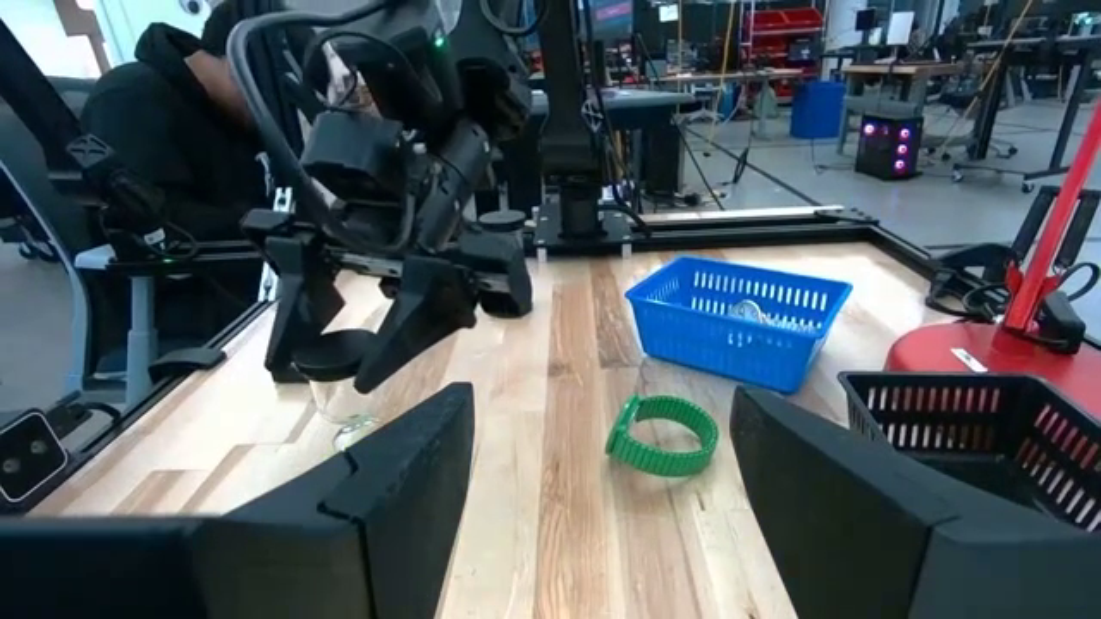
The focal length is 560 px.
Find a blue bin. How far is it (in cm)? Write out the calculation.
Pixel: (759, 353)
Opposite edges: (631, 306), (824, 339)
Apparent size = √((824 − 631)² + (339 − 306)²) = 196 px
True size ≈ 14.6 cm
Distance = focal length × true size ÷ apparent size = 560 × 14.6 ÷ 196 = 41.7 cm
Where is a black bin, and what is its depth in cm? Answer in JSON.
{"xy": [988, 427], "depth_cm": 33.4}
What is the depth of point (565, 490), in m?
0.337
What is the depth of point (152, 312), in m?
1.102
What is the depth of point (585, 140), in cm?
63.9
